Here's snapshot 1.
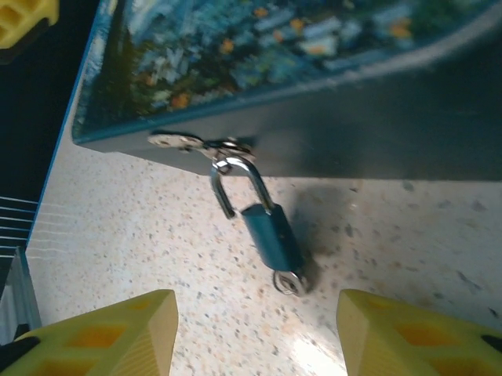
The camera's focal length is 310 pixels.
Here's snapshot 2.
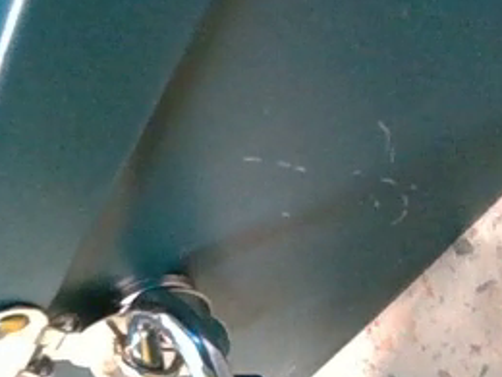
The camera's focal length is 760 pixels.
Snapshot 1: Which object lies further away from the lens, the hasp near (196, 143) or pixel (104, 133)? Pixel (104, 133).
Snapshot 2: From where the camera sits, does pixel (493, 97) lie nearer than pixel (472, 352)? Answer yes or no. Yes.
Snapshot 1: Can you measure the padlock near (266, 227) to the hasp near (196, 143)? 4.0 centimeters.
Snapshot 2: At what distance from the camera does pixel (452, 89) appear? 8.0 centimeters.
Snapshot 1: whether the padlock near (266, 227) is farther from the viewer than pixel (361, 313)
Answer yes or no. Yes.
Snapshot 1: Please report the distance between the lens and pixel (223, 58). 6.6 centimeters.
